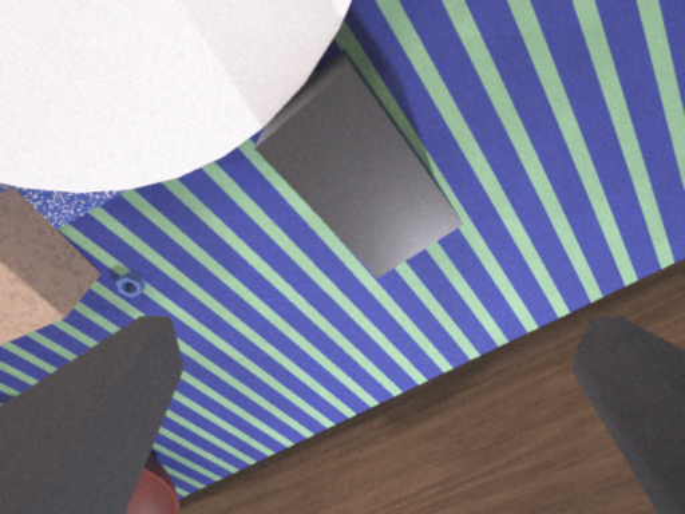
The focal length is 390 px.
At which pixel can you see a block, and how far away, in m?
(357, 167), 0.146 m

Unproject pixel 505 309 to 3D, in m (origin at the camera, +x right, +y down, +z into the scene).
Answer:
(0.107, 0.035, 0.256)

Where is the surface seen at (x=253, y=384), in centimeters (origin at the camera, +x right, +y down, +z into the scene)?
(-6.6, 9.5, 28.9)

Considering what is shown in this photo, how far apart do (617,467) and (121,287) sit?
0.407 metres

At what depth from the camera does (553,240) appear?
22.7 cm

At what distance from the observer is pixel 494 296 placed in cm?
24.9

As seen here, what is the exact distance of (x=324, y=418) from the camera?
12.40 inches

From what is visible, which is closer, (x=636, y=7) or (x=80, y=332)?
(x=636, y=7)

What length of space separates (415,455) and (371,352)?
242 mm

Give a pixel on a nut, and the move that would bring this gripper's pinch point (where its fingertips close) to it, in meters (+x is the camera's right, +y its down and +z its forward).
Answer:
[129,288], offset (-0.136, -0.001, 0.142)

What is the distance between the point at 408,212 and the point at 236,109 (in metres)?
0.083

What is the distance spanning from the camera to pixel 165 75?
0.160 metres

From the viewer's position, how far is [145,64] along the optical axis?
16.0cm

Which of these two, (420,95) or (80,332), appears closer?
(420,95)

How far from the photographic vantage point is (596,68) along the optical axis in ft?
0.578

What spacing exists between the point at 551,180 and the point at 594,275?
7.9 cm

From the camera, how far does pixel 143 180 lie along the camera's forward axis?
172mm

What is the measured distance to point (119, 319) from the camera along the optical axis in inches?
9.78
